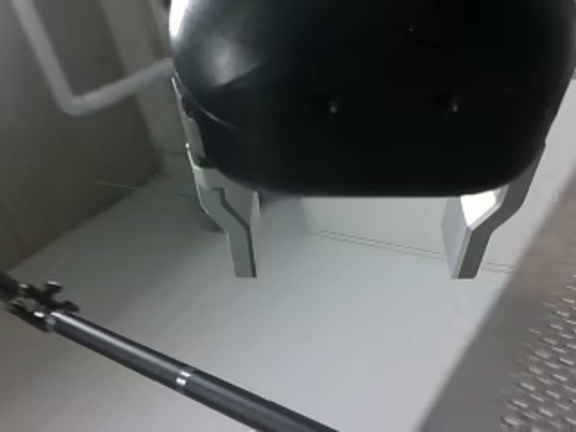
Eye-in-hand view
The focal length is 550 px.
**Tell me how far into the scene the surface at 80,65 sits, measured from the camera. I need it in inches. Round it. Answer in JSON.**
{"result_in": 97}

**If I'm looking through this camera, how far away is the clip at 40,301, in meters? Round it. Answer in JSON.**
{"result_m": 0.75}

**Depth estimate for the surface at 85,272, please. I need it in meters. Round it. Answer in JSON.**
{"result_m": 2.21}

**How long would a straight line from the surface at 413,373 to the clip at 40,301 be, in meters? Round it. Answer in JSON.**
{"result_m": 0.96}

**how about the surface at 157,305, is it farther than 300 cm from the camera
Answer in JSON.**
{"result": false}

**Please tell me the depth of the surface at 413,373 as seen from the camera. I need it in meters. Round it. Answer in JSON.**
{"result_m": 1.39}

